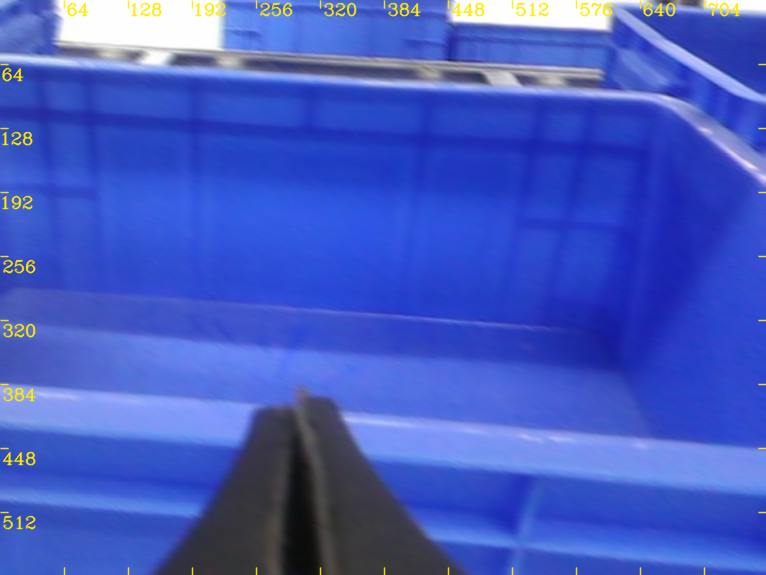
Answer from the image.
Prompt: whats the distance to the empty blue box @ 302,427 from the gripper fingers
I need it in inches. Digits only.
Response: 0.6

